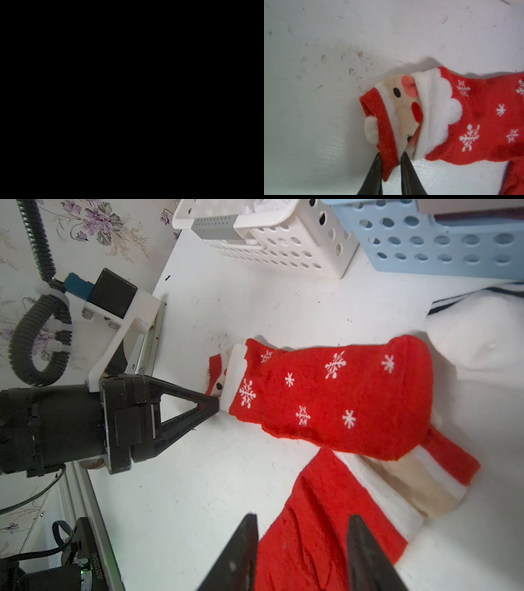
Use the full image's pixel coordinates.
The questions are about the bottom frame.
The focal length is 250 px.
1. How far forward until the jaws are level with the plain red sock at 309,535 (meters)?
About 0.050 m.
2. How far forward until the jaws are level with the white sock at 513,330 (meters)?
About 0.056 m.
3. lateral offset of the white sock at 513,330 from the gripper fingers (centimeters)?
10.3 cm right.
